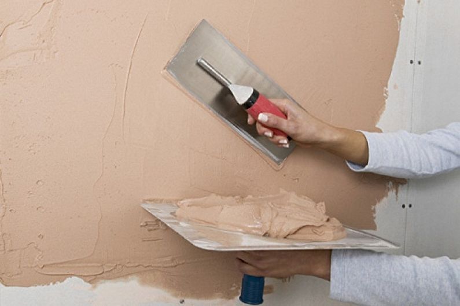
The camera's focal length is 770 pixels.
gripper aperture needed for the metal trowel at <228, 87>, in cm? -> Roughly 11.4 cm
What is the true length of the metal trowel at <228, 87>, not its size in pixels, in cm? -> Roughly 27.5 cm
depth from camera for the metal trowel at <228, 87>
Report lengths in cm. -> Roughly 135.4 cm
